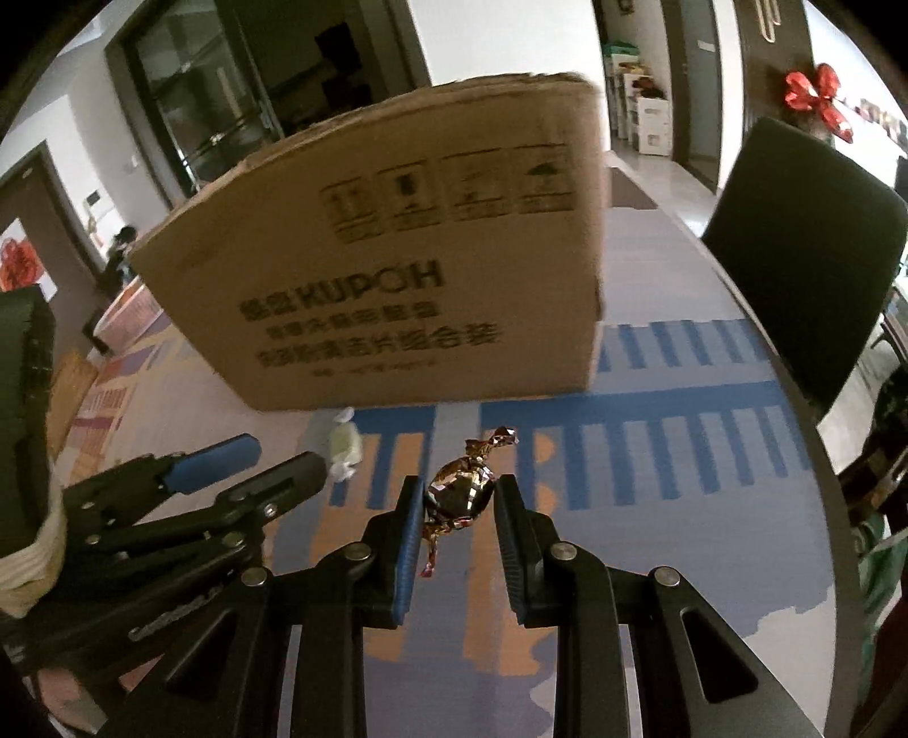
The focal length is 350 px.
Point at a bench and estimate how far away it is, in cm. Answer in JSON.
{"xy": [653, 511], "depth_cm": 13.6}
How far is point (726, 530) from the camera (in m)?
0.119
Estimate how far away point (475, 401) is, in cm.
19.6
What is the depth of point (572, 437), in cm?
17.0
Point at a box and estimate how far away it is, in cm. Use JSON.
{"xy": [398, 273], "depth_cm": 12.5}
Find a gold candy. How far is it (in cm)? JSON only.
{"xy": [457, 495], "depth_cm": 11.0}
